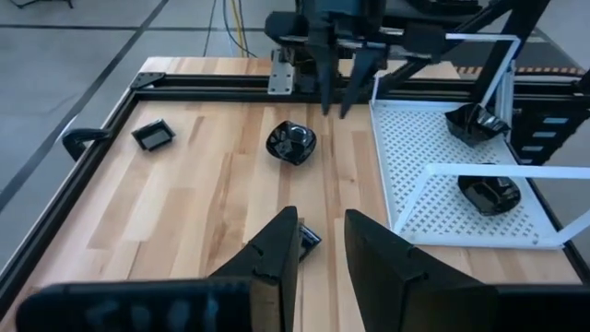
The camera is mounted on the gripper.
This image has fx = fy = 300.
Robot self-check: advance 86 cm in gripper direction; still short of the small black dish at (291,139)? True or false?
false
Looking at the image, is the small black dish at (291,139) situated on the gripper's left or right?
left
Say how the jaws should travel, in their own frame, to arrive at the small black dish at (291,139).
left: 2.2 cm; down: 7.5 cm; forward: 41.1 cm
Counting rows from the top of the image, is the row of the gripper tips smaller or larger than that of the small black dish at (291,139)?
larger
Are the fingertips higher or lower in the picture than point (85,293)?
higher
